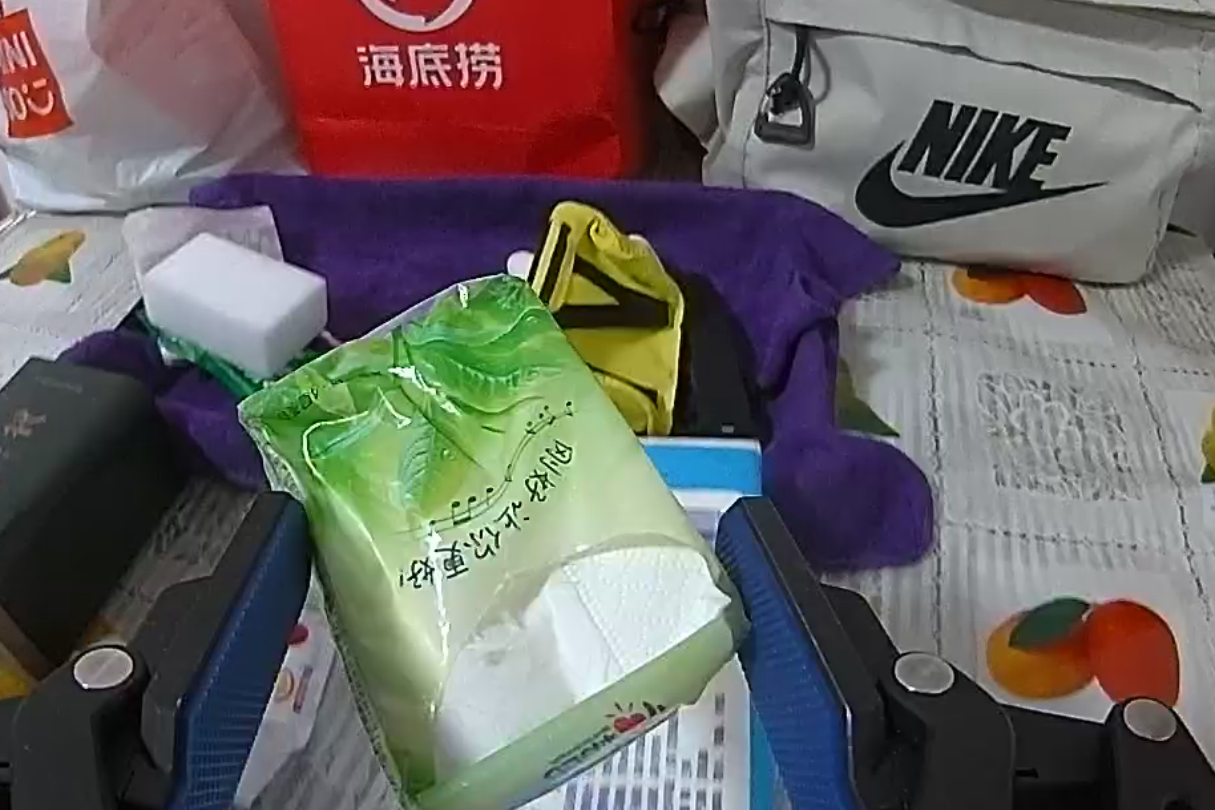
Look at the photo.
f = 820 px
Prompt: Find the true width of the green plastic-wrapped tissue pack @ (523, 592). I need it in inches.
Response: approx. 1.9 inches

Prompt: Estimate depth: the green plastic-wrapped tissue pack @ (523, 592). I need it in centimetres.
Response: approx. 9.9 centimetres

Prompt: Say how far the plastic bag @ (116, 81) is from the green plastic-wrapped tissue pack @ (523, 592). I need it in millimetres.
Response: approx. 480 millimetres

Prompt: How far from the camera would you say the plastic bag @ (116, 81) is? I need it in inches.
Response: approx. 18.3 inches

